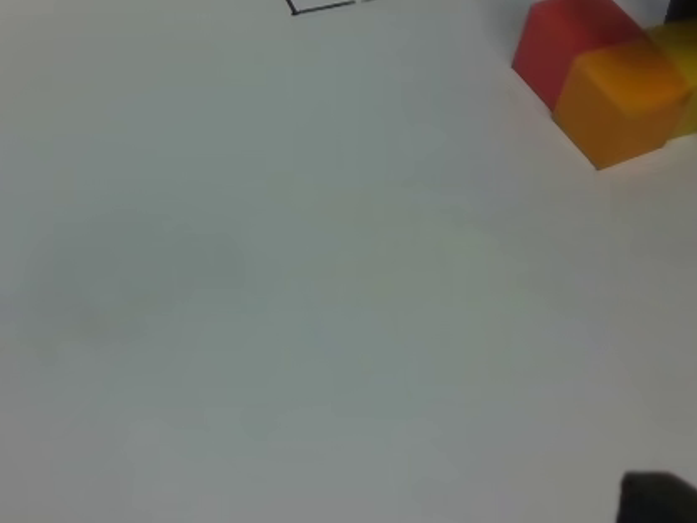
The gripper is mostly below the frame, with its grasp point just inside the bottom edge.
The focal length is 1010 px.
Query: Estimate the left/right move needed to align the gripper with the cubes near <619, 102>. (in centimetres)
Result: right 14.8
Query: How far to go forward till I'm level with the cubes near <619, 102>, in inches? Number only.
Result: 13.2
